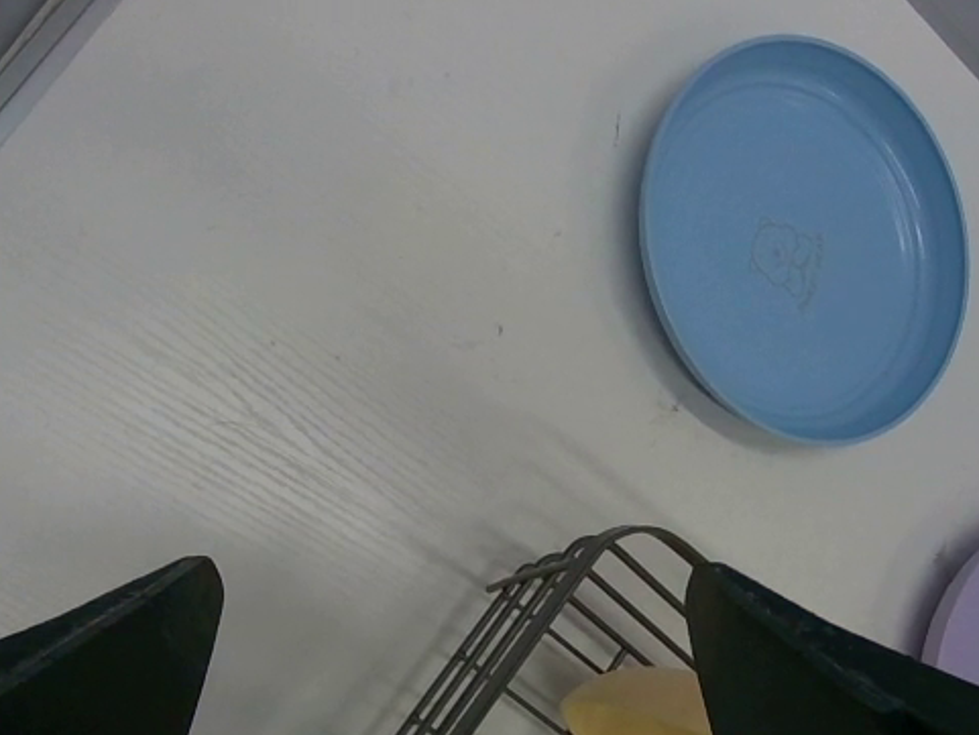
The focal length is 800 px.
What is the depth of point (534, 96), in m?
0.360
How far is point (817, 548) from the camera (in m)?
0.409
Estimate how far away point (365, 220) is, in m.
0.332
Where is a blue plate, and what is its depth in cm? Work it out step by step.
Position in the image: (804, 227)
Endpoints: (738, 45), (869, 437)
Apparent size = sqrt((869 - 738)^2 + (437 - 45)^2) = 413 px
Real size ≈ 20.1 cm
Distance from the camera = focal length * real size / apparent size = 800 * 20.1 / 413 = 38.9 cm
